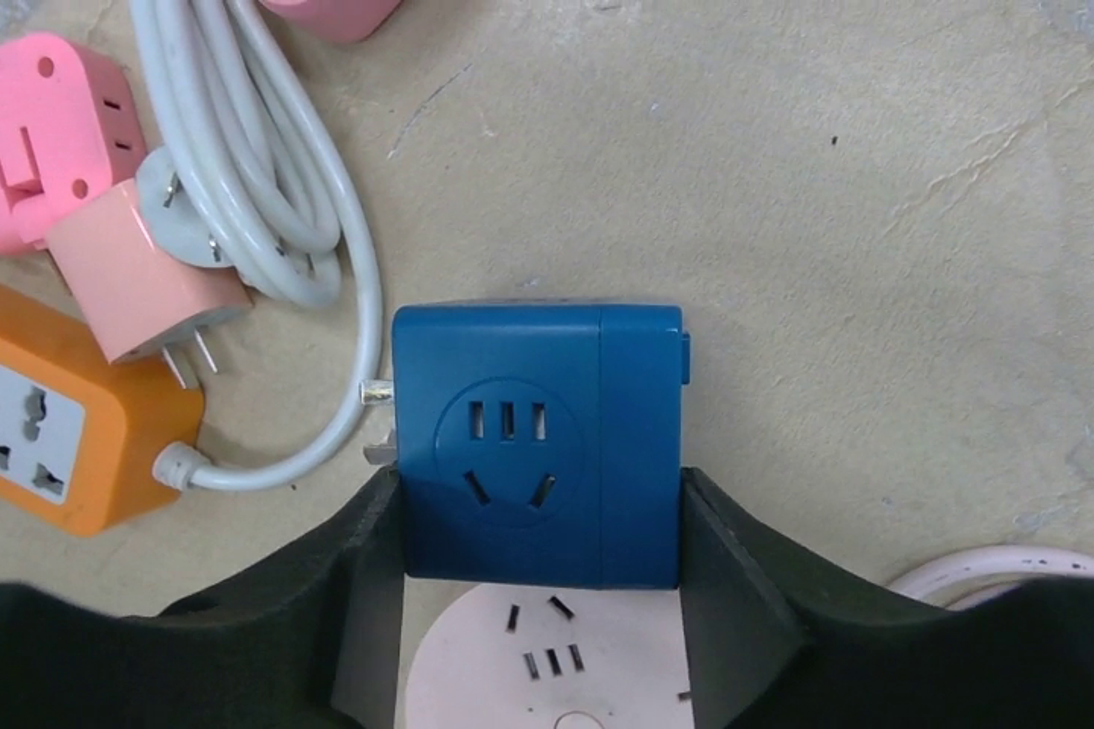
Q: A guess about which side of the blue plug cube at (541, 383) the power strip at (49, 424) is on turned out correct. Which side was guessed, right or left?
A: left
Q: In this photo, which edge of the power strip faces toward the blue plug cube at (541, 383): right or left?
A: right
